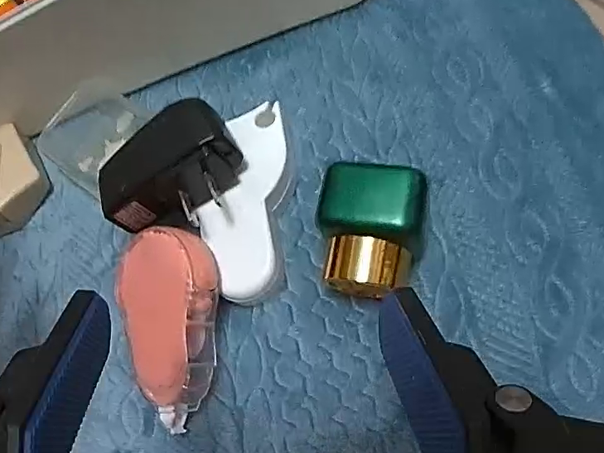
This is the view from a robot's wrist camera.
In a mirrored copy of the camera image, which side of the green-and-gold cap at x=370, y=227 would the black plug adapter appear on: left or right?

right

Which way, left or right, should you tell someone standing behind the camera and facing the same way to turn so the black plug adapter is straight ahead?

left

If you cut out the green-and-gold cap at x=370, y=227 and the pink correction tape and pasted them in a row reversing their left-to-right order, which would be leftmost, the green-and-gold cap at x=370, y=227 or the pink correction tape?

the green-and-gold cap

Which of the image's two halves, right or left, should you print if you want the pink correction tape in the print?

left

